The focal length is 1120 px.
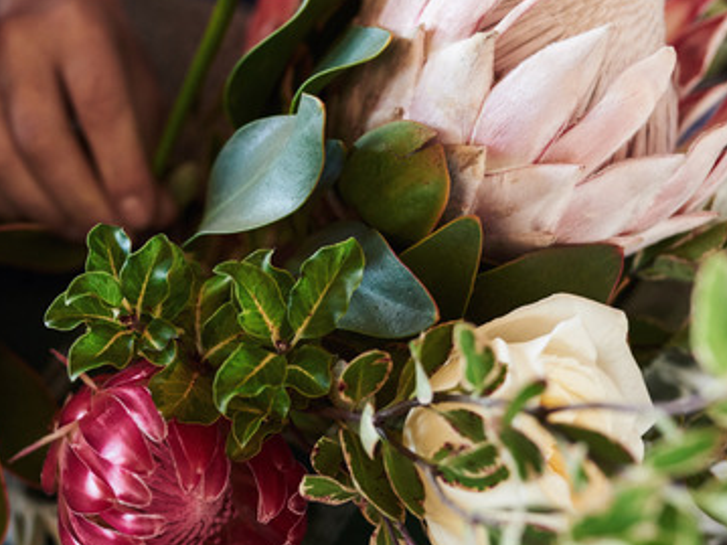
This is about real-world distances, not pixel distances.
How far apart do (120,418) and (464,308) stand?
0.12 m

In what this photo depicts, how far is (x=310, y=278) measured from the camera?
33 cm

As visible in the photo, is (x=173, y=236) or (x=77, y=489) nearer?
(x=77, y=489)

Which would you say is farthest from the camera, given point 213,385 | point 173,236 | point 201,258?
point 173,236

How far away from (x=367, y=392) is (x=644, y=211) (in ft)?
0.35

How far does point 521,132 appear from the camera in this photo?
35 centimetres

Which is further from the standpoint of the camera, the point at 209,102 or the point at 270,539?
the point at 209,102

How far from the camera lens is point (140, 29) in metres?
0.70

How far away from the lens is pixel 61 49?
495 mm

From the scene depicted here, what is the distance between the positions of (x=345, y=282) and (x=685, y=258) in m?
0.15

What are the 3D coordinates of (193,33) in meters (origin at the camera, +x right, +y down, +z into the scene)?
(-0.11, -0.15, 0.68)

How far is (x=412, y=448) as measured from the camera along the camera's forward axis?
0.34 m

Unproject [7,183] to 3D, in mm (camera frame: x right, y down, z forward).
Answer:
(-157, -39, 480)

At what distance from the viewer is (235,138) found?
39 cm

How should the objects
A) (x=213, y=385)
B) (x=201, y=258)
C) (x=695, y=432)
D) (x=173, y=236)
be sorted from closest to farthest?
(x=695, y=432) < (x=213, y=385) < (x=201, y=258) < (x=173, y=236)

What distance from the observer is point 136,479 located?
0.33m

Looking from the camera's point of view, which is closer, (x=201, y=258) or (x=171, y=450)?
(x=171, y=450)

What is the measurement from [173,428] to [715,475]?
0.58ft

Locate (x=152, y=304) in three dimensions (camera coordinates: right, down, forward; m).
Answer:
(-0.06, 0.01, 0.34)

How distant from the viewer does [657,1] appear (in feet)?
1.25

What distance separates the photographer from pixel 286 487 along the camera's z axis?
1.17 ft

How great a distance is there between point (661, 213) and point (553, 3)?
76 mm

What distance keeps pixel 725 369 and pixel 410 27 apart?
171mm
